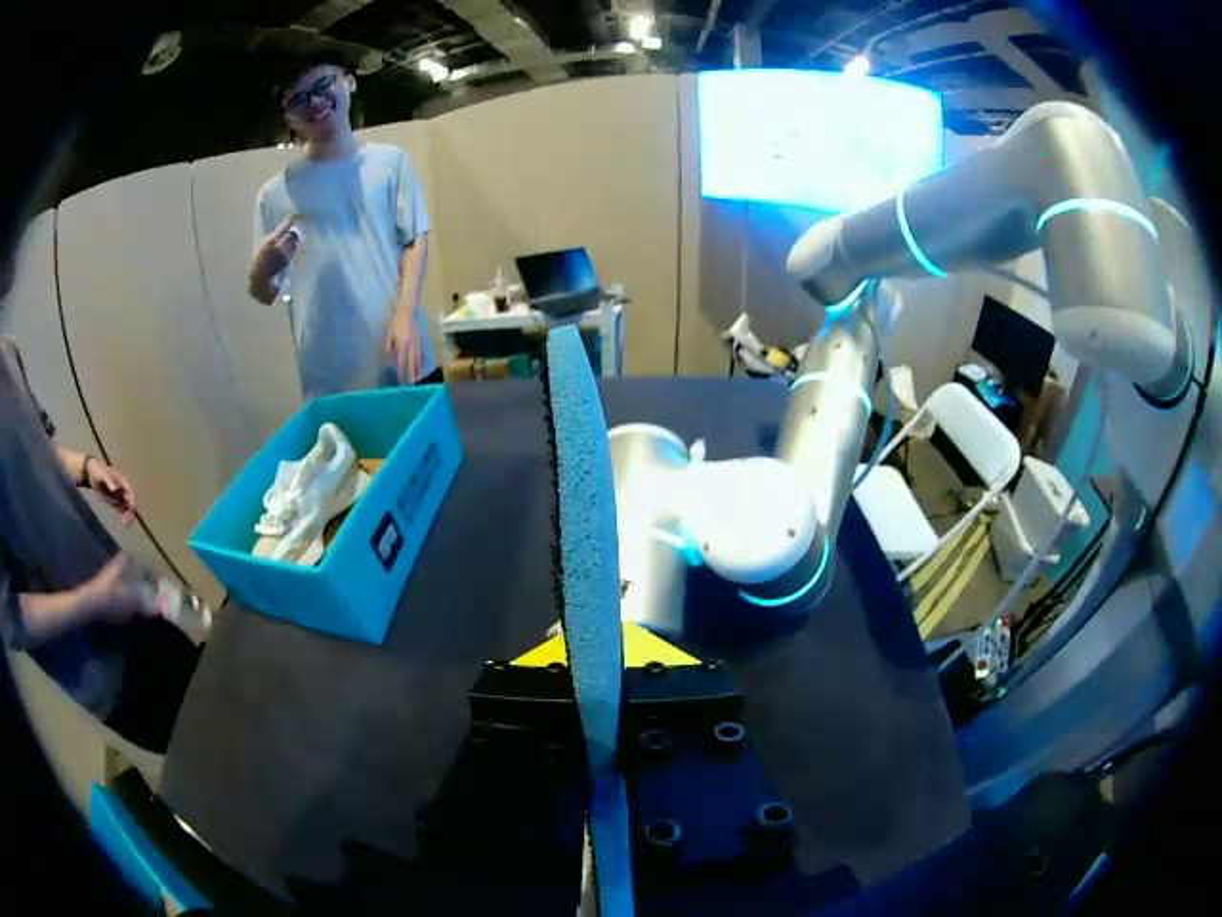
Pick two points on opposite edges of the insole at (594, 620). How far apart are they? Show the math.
Actual size ≈ 1.1 cm
Edge pixels: (564, 623), (621, 619)
Size in the image = √((621 - 564)² + (623 - 619)²) = 57 px
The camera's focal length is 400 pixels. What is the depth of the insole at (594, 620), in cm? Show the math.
Depth = focal length · actual size / size in the image = 400 · 1.1 / 57 = 7.7 cm
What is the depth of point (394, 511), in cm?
43.8
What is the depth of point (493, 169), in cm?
177.5
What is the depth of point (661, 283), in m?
2.00
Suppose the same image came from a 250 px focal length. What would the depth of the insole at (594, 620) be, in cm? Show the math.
Depth = focal length · actual size / size in the image = 250 · 1.1 / 57 = 4.8 cm
